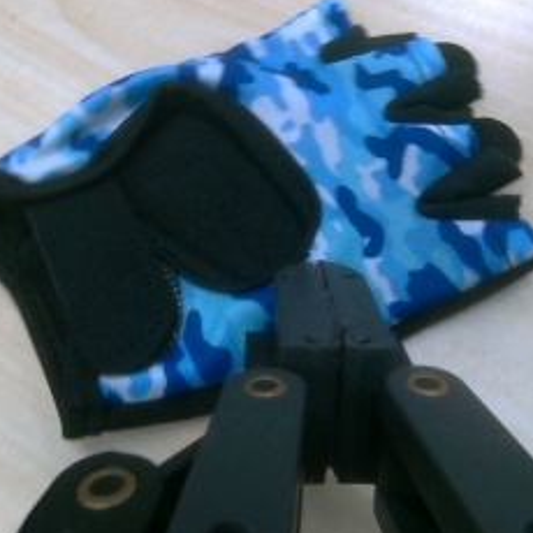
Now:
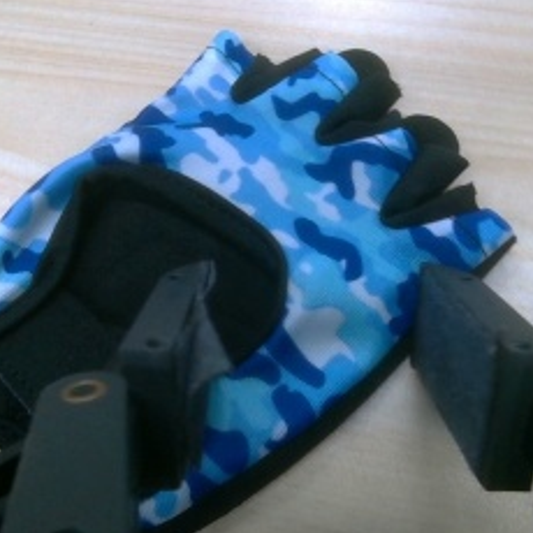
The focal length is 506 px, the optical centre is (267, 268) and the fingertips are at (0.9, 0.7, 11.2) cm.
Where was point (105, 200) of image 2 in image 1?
[174, 112]
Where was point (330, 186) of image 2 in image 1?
[381, 162]
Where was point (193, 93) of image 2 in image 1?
[285, 43]
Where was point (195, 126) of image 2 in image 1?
[278, 72]
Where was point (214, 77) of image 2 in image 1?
[309, 33]
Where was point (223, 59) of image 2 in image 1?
[324, 20]
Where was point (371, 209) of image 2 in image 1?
[411, 194]
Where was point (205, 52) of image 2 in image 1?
[309, 9]
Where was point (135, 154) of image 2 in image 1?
[215, 80]
